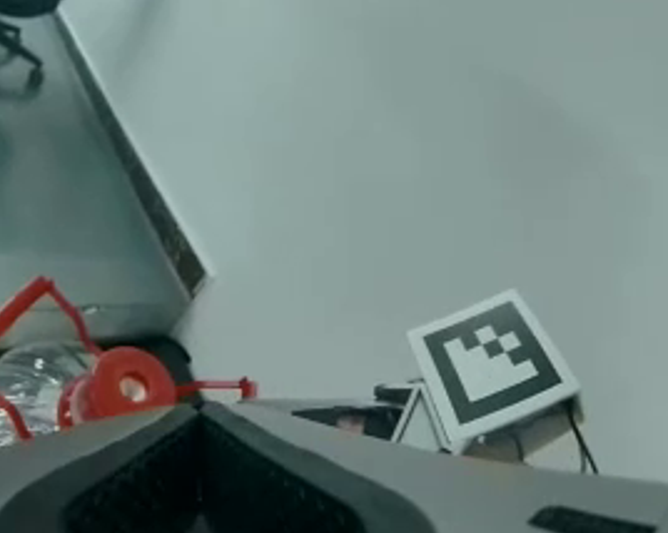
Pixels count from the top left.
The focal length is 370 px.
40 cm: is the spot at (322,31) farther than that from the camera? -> yes
